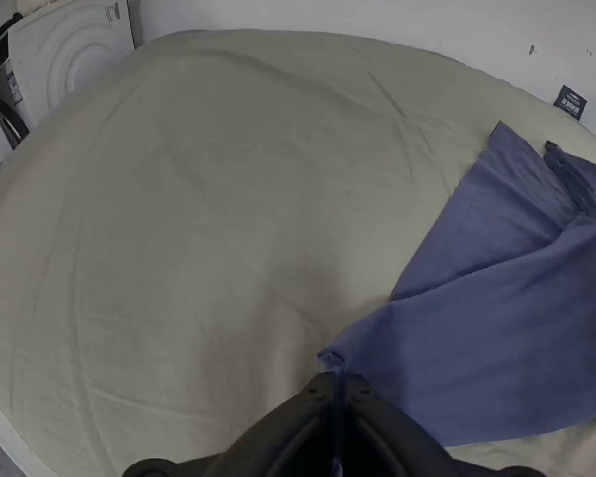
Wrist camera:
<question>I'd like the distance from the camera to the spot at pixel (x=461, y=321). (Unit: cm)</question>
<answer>roughly 14.6 centimetres</answer>
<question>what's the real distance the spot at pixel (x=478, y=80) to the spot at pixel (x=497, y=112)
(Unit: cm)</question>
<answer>roughly 28.4 centimetres</answer>
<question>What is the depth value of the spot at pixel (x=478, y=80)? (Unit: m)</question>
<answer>roughly 0.554 metres</answer>
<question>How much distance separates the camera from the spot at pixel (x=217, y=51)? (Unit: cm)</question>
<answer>roughly 51.7 centimetres</answer>
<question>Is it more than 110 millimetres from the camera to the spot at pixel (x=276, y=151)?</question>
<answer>yes</answer>
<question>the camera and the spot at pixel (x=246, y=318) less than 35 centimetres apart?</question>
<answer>yes</answer>
